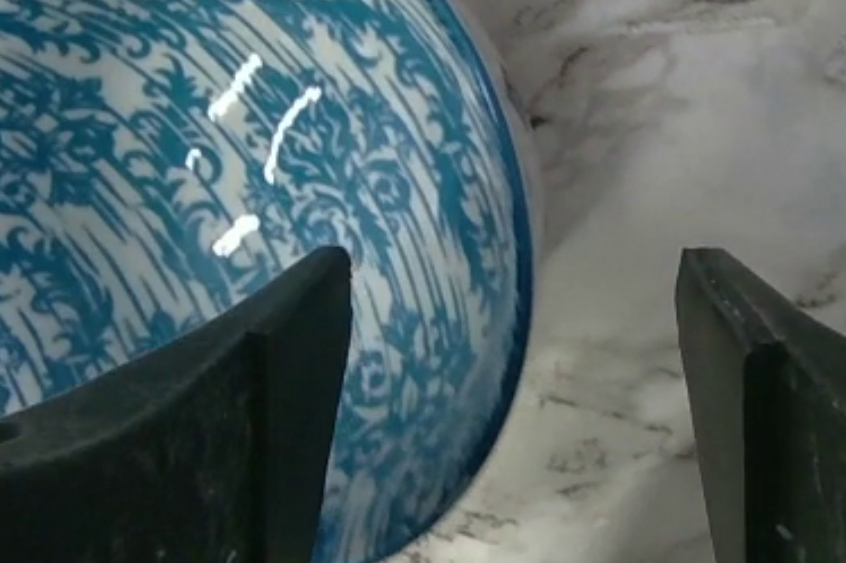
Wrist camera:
Query: How far from the camera would you say the blue bowl at (193,75) is in cm? A rough figure will do. Number only.
Result: 18
Query: Does the end effector need a leftward or rightward shift to align with the blue bowl at (193,75)?
Result: left
